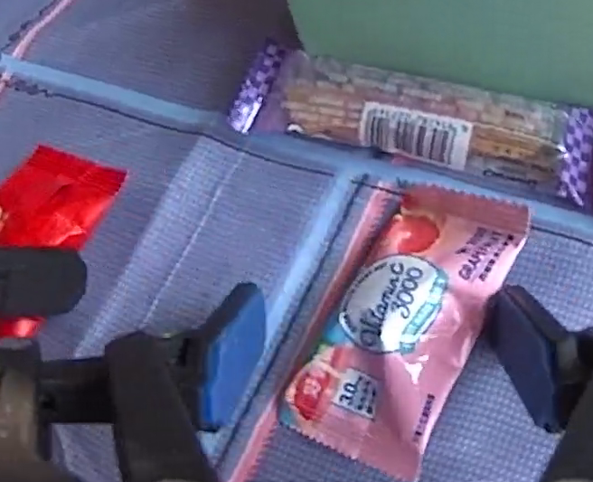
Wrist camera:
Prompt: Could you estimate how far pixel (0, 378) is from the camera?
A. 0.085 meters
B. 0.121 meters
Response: A

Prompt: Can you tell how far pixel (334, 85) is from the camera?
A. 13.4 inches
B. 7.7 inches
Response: B

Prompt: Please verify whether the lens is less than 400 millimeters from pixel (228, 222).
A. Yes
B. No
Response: A

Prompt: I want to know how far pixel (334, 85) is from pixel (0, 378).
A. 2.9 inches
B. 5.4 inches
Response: B

